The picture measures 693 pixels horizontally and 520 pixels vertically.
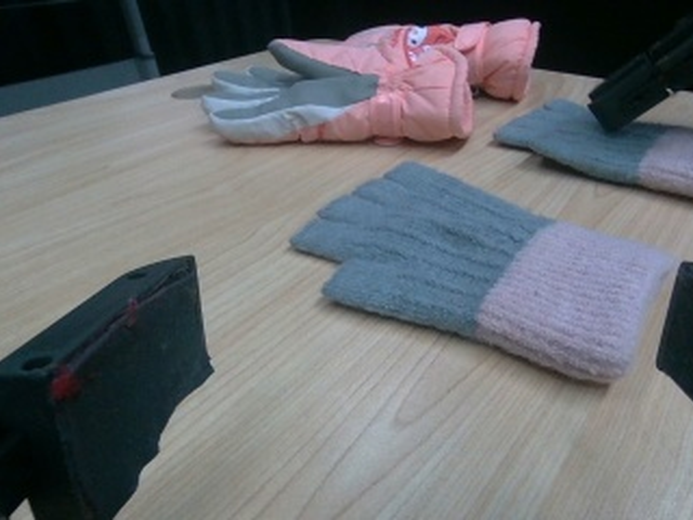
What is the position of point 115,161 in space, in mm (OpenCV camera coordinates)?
(-160, -69, 340)

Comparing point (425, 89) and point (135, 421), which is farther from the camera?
point (425, 89)

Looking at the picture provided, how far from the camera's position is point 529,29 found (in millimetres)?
368

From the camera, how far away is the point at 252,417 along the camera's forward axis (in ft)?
0.51

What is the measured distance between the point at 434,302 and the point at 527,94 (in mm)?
312

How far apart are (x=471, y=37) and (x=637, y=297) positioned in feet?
0.98

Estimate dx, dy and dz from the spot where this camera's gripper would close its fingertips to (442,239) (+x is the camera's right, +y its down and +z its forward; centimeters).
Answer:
(2.4, -1.6, 9.9)

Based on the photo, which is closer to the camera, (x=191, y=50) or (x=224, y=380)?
(x=224, y=380)

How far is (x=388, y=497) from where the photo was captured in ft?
0.42

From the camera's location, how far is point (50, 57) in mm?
1440

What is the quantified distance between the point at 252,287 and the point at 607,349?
0.468 ft

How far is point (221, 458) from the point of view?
5.66 inches

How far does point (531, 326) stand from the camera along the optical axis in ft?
0.51

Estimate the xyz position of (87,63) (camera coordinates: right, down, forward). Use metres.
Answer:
(-0.797, -0.608, 1.513)

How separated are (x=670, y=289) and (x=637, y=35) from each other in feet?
1.50

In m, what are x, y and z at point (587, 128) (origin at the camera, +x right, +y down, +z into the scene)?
(0.162, -0.088, 0.300)

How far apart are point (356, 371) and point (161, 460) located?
0.07 metres

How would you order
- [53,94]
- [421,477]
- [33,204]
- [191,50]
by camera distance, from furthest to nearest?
[191,50]
[53,94]
[33,204]
[421,477]

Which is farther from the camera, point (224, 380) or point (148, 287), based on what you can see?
point (224, 380)

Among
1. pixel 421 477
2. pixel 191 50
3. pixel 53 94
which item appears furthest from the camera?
pixel 191 50

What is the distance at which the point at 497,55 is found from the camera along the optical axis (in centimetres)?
36.5

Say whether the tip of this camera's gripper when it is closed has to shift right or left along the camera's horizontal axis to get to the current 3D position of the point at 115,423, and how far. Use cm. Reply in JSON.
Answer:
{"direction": "left", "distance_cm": 5.3}

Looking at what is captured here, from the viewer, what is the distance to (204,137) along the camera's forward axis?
14.43 inches

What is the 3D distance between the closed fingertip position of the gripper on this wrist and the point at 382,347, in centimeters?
6.9

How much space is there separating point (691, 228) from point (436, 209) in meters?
0.13

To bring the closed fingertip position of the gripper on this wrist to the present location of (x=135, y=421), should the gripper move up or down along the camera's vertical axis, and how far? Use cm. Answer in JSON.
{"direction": "down", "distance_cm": 1.8}

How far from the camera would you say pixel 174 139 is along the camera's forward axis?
0.37 m
